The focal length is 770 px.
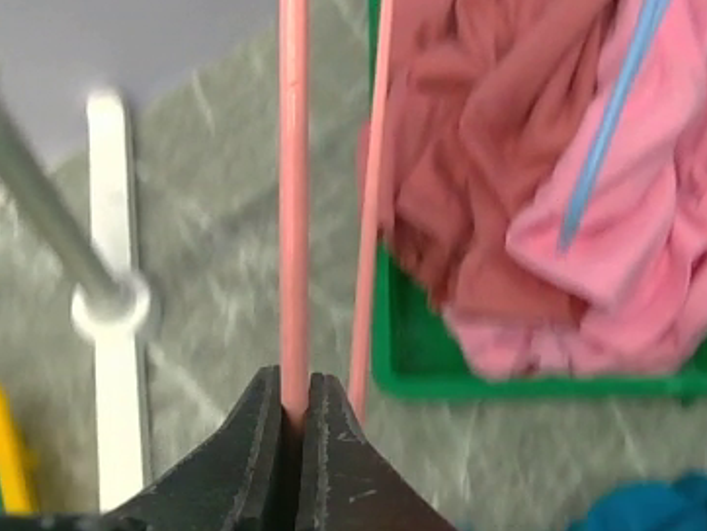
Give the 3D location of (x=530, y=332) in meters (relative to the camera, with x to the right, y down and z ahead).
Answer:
(0.109, 0.042, 0.473)

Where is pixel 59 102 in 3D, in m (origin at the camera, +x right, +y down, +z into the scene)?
(-0.229, -0.127, 0.593)

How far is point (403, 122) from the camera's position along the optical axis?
504 millimetres

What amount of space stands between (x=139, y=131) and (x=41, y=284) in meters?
0.148

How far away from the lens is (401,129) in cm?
50.2

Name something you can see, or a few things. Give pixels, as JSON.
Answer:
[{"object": "pink wire hanger", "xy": [291, 118]}]

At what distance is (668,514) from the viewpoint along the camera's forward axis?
44.3 centimetres

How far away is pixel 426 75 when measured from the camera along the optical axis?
52.3 cm

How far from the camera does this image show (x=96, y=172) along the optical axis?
58.4 centimetres

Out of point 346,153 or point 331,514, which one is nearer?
point 331,514

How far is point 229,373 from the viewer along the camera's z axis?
0.527 meters

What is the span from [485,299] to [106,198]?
296mm

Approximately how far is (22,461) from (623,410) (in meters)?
0.387

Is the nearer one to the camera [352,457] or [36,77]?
[352,457]

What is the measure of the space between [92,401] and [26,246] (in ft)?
0.466

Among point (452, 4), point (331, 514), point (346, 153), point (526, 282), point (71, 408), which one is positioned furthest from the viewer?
point (346, 153)

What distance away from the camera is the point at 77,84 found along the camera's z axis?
1.943 ft

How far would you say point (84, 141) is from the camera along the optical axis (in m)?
0.623
